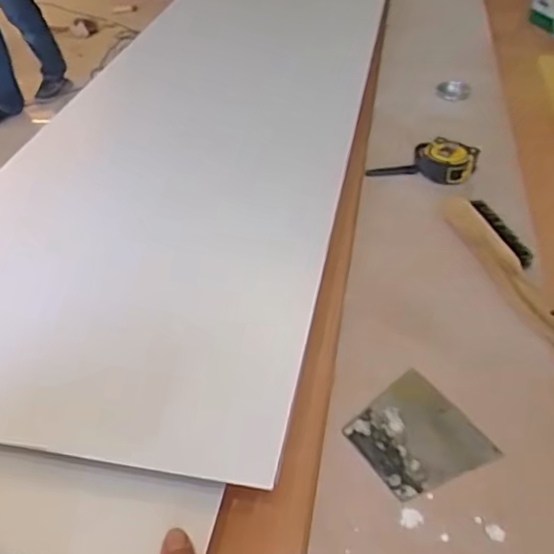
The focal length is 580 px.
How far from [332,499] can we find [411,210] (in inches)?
16.21

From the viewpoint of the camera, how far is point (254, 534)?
1.501 ft

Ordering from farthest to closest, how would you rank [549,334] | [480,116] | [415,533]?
[480,116] → [549,334] → [415,533]

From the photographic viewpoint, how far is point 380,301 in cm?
63.3

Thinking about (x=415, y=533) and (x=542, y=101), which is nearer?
(x=415, y=533)

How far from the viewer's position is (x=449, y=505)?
45.0cm

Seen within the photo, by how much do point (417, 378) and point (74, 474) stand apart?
0.316m

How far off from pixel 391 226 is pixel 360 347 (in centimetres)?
21.5

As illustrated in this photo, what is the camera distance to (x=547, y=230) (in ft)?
3.924

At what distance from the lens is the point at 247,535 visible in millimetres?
457

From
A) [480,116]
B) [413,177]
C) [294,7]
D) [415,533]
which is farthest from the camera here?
[294,7]

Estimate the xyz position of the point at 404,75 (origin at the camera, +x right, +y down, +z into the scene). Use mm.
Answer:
(227, -357, 1023)

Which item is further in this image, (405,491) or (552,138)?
(552,138)

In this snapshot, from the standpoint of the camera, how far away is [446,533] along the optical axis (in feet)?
1.426

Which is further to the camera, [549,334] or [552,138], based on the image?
[552,138]

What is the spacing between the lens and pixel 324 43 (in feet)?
4.513

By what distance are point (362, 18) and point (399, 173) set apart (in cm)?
76.3

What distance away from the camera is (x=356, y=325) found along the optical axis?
60.3 cm

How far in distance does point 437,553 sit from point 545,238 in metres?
0.921

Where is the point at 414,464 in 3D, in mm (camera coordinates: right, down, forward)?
(114, 155, 478)

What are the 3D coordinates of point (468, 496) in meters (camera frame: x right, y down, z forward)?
(0.151, 0.173, 0.454)

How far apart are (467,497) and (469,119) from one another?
0.694m

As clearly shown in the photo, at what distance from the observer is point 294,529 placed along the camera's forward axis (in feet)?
1.499
